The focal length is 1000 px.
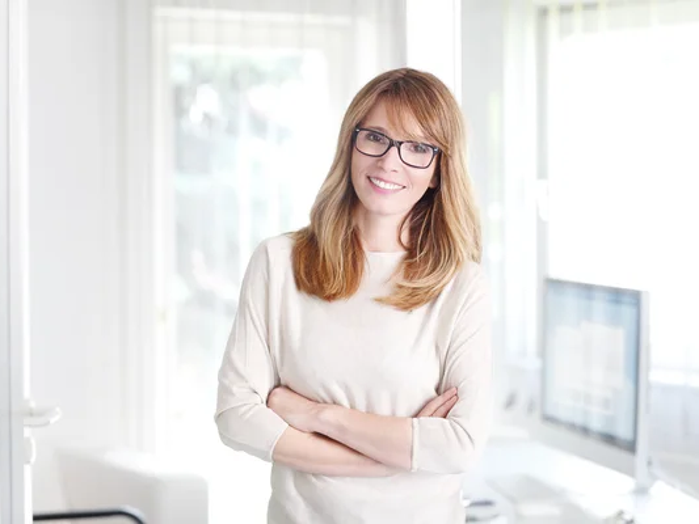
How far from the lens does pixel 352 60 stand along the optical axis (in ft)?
7.84

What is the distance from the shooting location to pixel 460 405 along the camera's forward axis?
176 centimetres

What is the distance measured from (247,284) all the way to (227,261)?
1.82ft

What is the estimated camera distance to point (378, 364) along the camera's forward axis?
71.0 inches

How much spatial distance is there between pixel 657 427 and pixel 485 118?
34.0 inches

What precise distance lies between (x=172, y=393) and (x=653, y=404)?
3.82 feet

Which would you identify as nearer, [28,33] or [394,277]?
[394,277]

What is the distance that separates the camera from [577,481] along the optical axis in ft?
8.23

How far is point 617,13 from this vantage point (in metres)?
2.41

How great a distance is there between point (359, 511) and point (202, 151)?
988 mm

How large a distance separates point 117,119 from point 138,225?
250 mm

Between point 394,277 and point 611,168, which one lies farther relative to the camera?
point 611,168

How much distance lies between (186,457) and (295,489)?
65 centimetres

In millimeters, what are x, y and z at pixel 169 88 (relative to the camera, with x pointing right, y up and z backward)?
(-422, 408, -2348)

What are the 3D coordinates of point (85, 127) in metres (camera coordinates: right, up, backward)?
(-0.61, 0.31, -2.32)

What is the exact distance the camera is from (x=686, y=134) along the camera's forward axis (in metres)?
2.42

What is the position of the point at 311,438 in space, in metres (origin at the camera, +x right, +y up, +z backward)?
(-0.07, -0.31, -1.77)

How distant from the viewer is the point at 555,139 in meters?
2.47

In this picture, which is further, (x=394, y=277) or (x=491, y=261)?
(x=491, y=261)

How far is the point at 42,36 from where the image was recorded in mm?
2304

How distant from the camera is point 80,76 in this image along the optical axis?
2.31 metres
